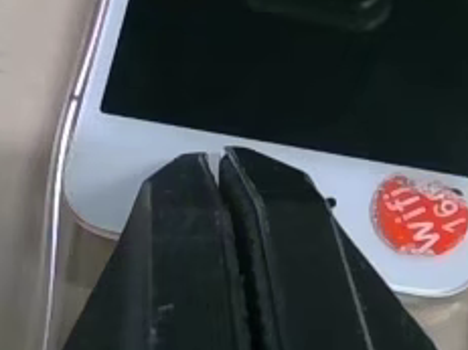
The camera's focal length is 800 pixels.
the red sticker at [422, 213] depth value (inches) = 4.0
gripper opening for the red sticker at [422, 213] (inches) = 0.5
